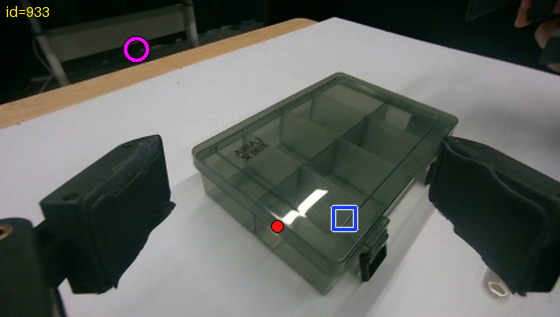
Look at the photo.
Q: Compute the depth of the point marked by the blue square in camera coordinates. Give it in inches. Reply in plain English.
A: I'd say 6.8 in.
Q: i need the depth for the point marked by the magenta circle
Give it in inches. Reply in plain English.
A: It's 62.1 in away.
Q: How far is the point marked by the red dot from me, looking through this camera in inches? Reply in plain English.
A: It's 6.9 in away.
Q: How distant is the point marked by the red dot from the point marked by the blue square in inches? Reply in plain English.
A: roughly 1.6 in
